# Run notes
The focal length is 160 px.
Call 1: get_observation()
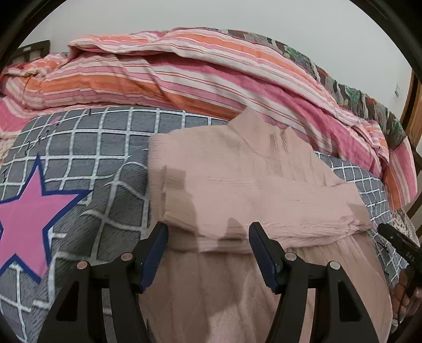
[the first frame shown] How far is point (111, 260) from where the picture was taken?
around 0.102 m

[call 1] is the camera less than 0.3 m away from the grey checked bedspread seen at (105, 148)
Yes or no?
yes

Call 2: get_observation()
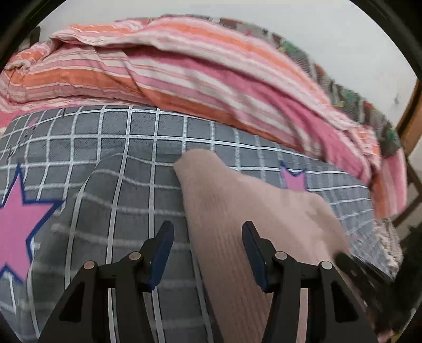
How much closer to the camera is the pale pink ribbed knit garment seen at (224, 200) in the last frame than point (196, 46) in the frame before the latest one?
0.067 m

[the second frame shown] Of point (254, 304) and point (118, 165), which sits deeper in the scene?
point (118, 165)

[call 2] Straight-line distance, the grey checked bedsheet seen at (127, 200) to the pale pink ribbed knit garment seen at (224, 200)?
around 0.109 m

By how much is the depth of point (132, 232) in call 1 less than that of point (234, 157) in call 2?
0.123 m

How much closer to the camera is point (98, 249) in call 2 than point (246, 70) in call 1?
0.118 m

